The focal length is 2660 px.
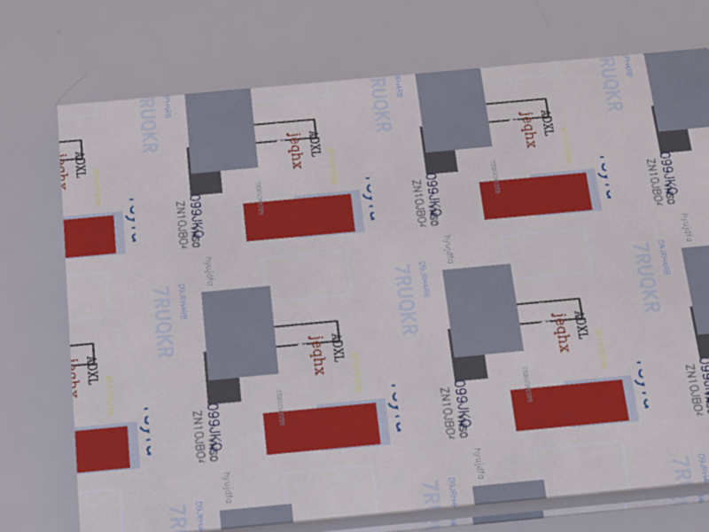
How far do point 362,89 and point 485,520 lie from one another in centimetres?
11.6

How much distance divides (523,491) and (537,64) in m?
0.118

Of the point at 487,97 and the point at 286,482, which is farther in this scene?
the point at 487,97

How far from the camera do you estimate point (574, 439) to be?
1.995 feet

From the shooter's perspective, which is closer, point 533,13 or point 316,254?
point 316,254

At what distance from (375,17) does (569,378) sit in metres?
0.121

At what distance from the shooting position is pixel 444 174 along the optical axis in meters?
0.645

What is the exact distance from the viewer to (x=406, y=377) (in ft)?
2.023

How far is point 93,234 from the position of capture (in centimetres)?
63.7

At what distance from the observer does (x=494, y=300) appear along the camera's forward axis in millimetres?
627

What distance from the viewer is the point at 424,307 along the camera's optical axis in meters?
0.626

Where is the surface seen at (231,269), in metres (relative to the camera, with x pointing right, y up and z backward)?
(-0.029, -0.001, -0.632)

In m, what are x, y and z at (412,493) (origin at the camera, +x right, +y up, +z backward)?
(0.013, -0.051, -0.601)

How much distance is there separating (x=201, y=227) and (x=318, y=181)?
3.1 centimetres

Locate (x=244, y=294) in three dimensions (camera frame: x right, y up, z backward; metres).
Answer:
(-0.026, -0.007, -0.628)

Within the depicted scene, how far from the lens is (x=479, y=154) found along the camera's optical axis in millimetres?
648

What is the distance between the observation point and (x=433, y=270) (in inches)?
24.85

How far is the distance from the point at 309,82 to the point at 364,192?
44mm

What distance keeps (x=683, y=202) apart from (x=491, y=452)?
0.082 meters

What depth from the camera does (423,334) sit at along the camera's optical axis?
622mm
